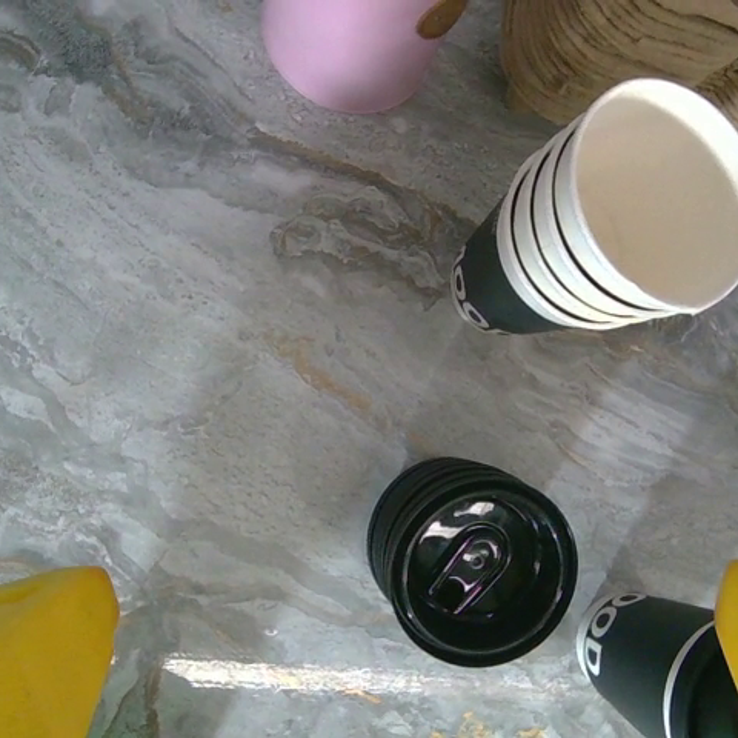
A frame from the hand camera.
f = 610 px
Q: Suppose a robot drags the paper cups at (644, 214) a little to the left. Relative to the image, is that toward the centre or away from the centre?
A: Toward the centre.
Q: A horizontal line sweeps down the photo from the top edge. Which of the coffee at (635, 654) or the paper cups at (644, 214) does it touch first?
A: The paper cups.
